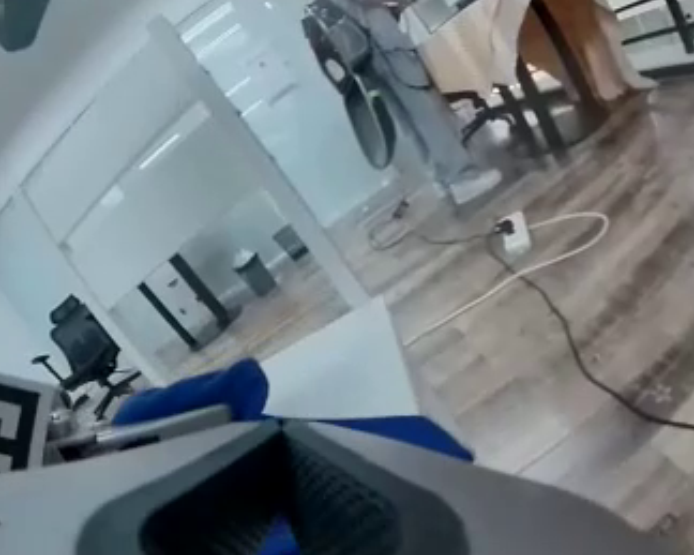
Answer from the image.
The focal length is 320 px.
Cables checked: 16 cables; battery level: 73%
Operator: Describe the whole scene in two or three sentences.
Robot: The tilted view shows an office-like room with glass partitions, a black office chair and a person standing near a table. A white power strip with cables lies on the floor. In the foreground are a grey and black device, something blue and a white surface.
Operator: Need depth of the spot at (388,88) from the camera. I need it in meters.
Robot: 1.37 m.
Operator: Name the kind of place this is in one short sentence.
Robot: It looks like an office with glass partitions.
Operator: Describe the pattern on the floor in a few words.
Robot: Wood-grain planks in greyish brown
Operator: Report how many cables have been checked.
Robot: 16 cables
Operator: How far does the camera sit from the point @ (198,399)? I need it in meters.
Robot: 0.20 m.
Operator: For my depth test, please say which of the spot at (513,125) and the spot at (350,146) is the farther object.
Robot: The spot at (350,146).
